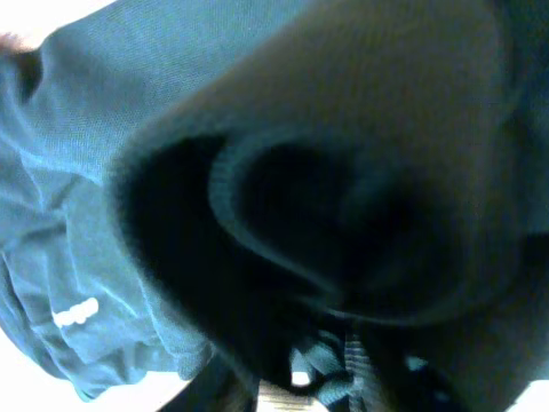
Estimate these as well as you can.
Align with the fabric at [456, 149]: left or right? right
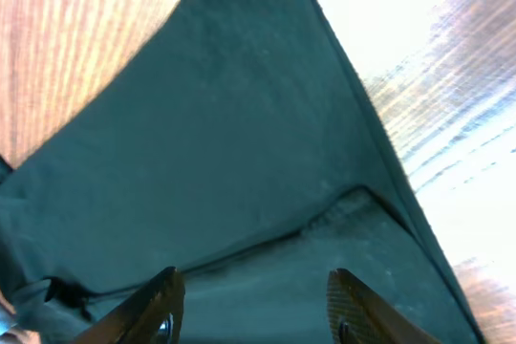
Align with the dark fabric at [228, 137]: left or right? left
